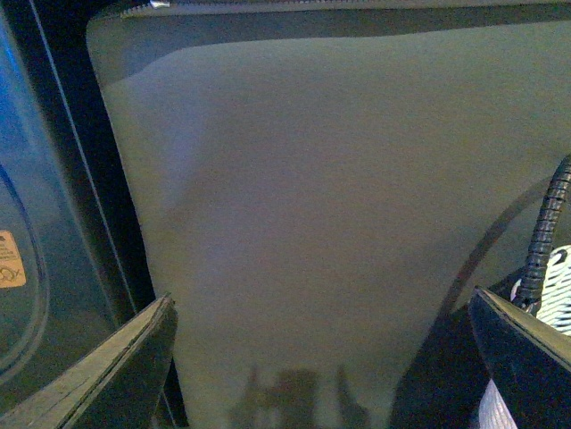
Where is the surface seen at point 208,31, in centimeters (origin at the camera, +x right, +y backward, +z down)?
(-4.8, -22.1, -11.7)

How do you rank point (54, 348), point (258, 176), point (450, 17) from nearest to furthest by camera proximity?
point (450, 17), point (258, 176), point (54, 348)

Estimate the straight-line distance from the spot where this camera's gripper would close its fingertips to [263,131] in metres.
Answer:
0.172

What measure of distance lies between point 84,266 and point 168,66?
18.2 cm

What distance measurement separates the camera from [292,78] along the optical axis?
23.1 cm

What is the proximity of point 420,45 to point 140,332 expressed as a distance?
22.7 cm

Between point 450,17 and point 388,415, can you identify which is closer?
point 450,17

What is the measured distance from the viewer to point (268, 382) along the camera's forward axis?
0.377 metres

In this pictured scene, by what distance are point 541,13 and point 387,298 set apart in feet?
0.758

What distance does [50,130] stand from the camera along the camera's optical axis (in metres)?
0.245

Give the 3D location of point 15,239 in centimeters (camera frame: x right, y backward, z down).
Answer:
(-22.0, -28.7, 1.7)

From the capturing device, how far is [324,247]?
0.295 m

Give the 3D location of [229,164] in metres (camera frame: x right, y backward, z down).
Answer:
(-0.041, -0.261, -0.040)

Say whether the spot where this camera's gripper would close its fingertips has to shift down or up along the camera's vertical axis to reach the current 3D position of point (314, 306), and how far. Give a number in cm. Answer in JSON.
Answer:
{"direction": "down", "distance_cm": 5.7}

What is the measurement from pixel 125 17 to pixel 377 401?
0.417 metres

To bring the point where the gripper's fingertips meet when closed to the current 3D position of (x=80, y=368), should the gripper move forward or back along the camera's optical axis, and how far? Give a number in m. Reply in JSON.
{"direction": "back", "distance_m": 0.028}

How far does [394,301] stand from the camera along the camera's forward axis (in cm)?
32.1

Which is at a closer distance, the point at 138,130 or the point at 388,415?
the point at 138,130

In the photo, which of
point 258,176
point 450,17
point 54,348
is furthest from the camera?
point 54,348

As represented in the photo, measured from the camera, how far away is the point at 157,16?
0.219m

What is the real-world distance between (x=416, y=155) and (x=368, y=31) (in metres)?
0.089

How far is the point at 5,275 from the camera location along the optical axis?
0.305m

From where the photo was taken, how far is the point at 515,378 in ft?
0.269

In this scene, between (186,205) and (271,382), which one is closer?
(186,205)

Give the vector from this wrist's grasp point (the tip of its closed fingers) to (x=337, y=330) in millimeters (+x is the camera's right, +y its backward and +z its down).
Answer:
(42, -238, 84)

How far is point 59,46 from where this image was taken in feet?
0.764

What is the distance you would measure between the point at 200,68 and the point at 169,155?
0.221 feet
